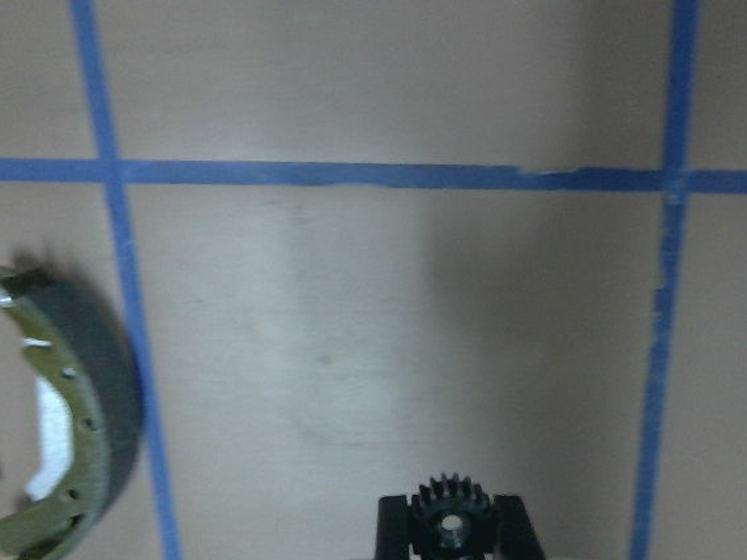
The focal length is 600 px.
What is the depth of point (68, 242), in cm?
27.5
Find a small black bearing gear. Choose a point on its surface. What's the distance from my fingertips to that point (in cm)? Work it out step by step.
Where the fingertips would meet: pixel (449, 532), depth ≈ 16.0 cm
Small black bearing gear: pixel (453, 514), depth ≈ 14.8 cm
Forward = object depth - fingertip depth = 14.8 - 16.0 = -1.2 cm
Right of the fingertips ≈ 0.0 cm
Down from the fingertips ≈ -0.9 cm
Total distance = √(forward² + right² + down²) = √((-1.2)² + 0.0² + (-0.9)²) = 1.5 cm
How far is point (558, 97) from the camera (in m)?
0.236
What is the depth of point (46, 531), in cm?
30.4
